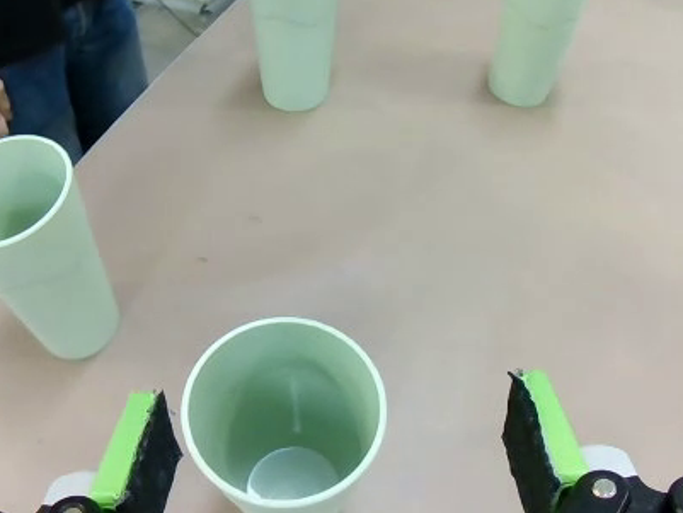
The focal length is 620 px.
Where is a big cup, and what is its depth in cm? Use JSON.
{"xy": [286, 75], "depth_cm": 57.3}
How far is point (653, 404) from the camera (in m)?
0.402
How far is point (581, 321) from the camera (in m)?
0.452
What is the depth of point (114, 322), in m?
0.449
